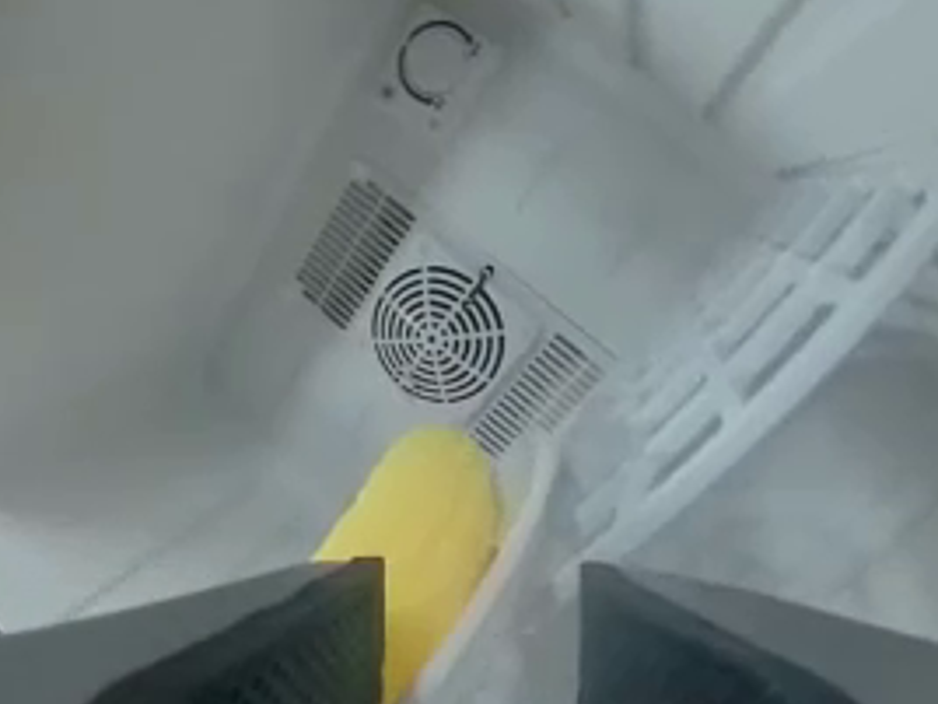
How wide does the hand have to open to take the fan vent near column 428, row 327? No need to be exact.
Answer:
Approximately 8 cm.
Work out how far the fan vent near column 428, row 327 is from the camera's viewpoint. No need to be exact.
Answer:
Close to 29 cm.
